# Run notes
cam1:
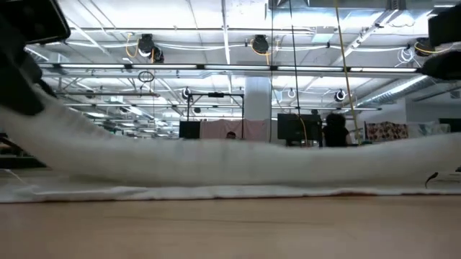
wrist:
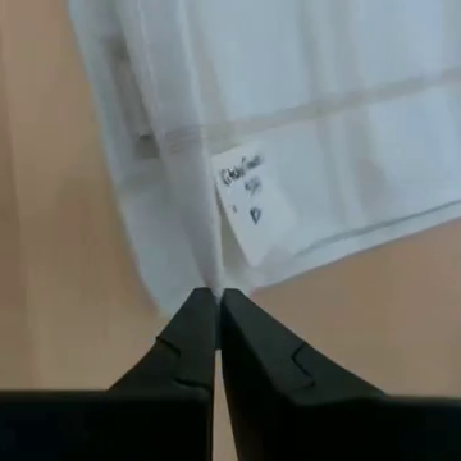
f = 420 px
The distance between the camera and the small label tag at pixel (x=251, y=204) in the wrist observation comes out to 15.9 centimetres.
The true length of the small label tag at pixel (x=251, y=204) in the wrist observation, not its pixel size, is 4.2 centimetres.
